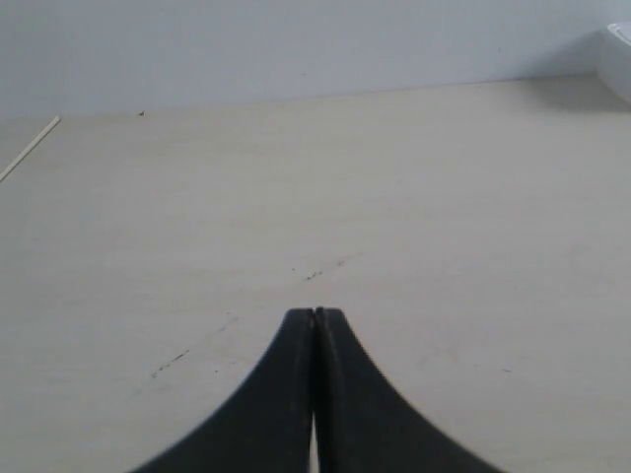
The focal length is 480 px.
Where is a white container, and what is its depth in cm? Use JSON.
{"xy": [619, 60], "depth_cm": 56.9}
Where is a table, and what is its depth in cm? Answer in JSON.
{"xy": [297, 197], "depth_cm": 47.7}
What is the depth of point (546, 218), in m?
0.413
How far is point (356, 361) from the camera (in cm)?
9.0
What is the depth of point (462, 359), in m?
0.308
